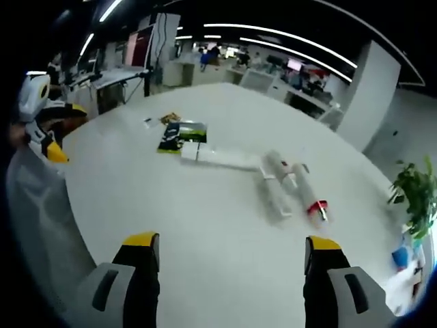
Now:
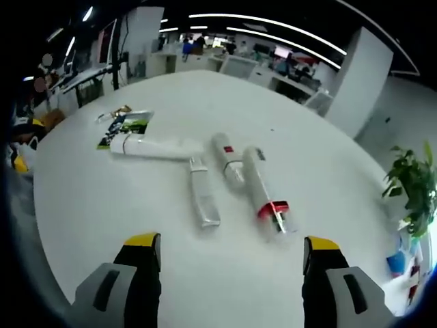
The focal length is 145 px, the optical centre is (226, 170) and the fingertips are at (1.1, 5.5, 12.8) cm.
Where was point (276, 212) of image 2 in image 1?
[321, 208]
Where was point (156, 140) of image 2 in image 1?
[226, 151]
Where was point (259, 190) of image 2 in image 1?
[309, 193]
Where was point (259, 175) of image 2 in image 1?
[308, 183]
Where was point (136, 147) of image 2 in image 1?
[210, 155]
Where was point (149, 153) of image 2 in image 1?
[222, 162]
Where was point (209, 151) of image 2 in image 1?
[265, 163]
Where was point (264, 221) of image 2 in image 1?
[313, 214]
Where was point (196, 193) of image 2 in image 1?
[274, 195]
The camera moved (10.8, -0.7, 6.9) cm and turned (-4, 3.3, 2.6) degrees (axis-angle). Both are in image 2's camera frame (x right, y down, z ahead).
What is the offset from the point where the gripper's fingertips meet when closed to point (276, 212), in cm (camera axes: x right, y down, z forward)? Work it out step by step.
In image 1: (321, 208)
Lens distortion: too large to triangulate
Depth by eye ≈ 17.8 cm
Right of the camera ≈ 6.6 cm
Down from the camera ≈ 5.7 cm
From the fingertips = (right, down, depth) - fingertips = (6.6, 5.7, 17.8) - (1.1, 5.5, 12.8) = (5.5, 0.2, 5.0) cm
Would the fingertips close on that exact spot? no
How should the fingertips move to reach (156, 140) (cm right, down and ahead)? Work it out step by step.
In image 1: (226, 151)
Lens distortion: too large to triangulate
Depth by eye ≈ 24.0 cm
Right of the camera ≈ -13.0 cm
Down from the camera ≈ -5.5 cm
From the fingertips = (right, down, depth) - fingertips = (-13.0, -5.5, 24.0) - (1.1, 5.5, 12.8) = (-14.1, -11.0, 11.2) cm
Would the fingertips close on that exact spot? no
